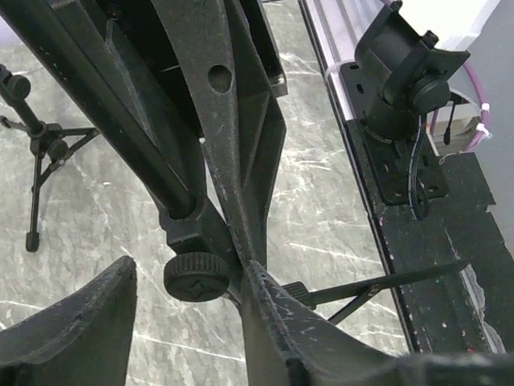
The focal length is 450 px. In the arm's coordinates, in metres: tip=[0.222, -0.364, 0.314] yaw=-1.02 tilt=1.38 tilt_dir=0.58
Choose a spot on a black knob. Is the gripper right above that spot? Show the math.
Black knob: pixel (194, 270)
Going straight down, the gripper lands at: (189, 268)
Offset right in the image ≈ 0.002 m
Offset up in the image ≈ -0.002 m
Image right, in the arm's axes = (cos(yaw), sin(yaw)) = (cos(-1.02), sin(-1.02)) = (0.523, -0.852)
Image up, in the arm's axes = (-sin(yaw), cos(yaw)) = (0.852, 0.523)
Move = offset right × image right + offset up × image up = 0.002 × (0.523, -0.852) + (-0.002) × (0.852, 0.523) = (-0.001, -0.003) m
Target = tip + move = (0.222, -0.364) + (-0.001, -0.003) = (0.221, -0.367) m
Length of the move = √((-0.001)² + (-0.003)²) = 0.003 m
Lined up (within 0.02 m)? 0.003 < 0.02, so yes
